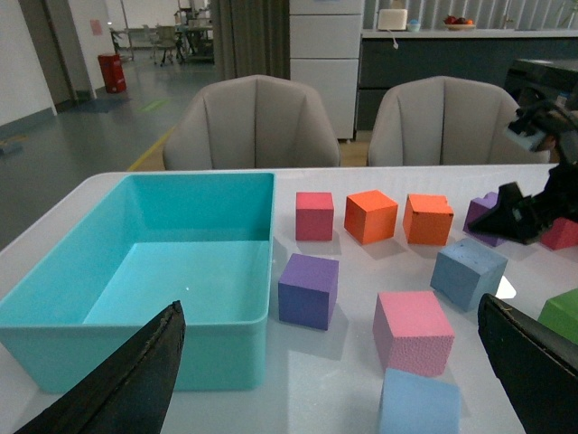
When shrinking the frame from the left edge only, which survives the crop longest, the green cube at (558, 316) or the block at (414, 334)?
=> the green cube
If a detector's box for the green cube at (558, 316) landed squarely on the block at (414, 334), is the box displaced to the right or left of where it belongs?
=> left
